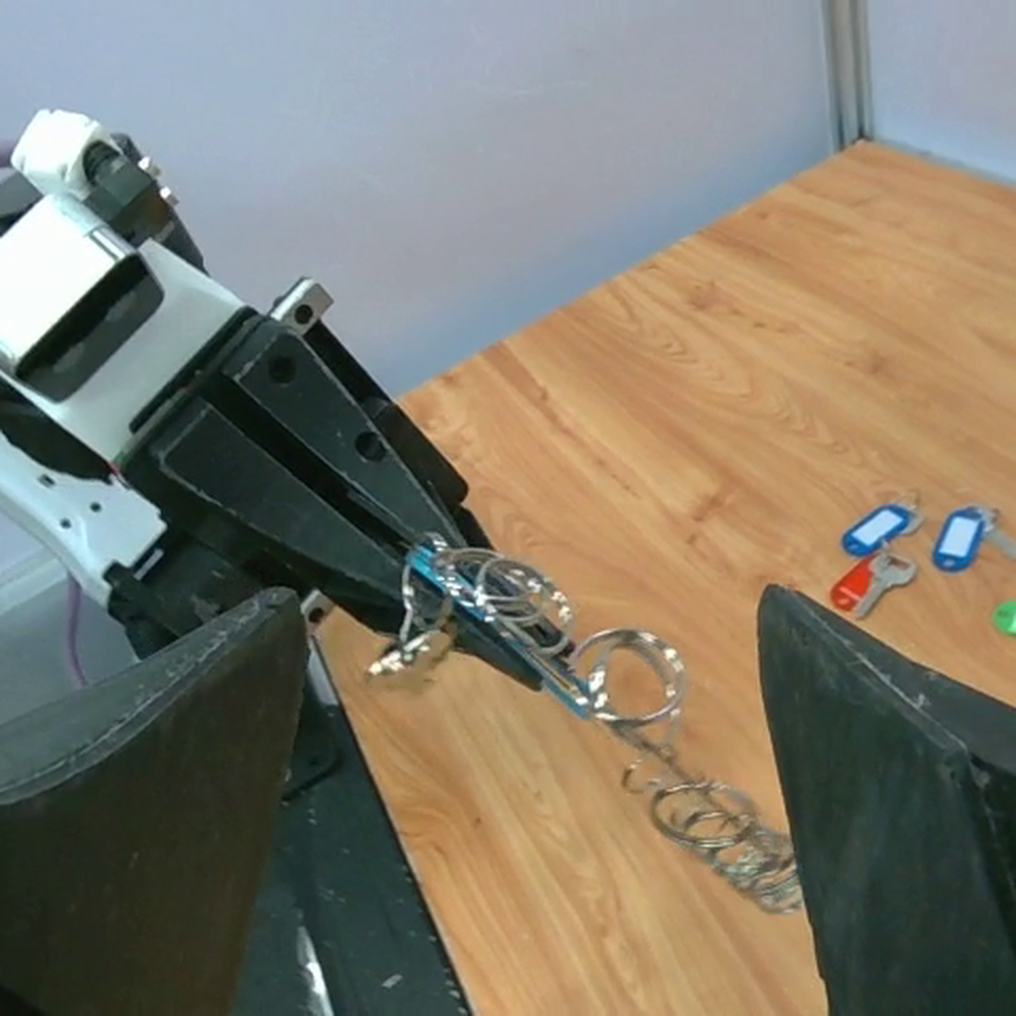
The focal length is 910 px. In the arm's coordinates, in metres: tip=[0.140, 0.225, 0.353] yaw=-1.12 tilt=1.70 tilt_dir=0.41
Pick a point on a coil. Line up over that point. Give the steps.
Coil: at (487, 583)
Where the gripper would land: below the picture
Offset right in the picture ≈ -0.025 m
Offset up in the picture ≈ 0.069 m
Picture right, in the arm's axes = (cos(yaw), sin(yaw)) = (cos(-1.12), sin(-1.12)) = (0.436, -0.900)
Picture up, in the arm's axes = (-sin(yaw), cos(yaw)) = (0.900, 0.436)
Move = offset right · picture right + offset up · picture up = -0.025 · (0.436, -0.900) + 0.069 · (0.900, 0.436) = (0.051, 0.053) m
Target = tip + move = (0.140, 0.225) + (0.051, 0.053) = (0.191, 0.278) m
Distance to move = √(0.051² + 0.053²) = 0.074 m
Lined up already (within 0.02 m)? 0.074 ≥ 0.02, so no
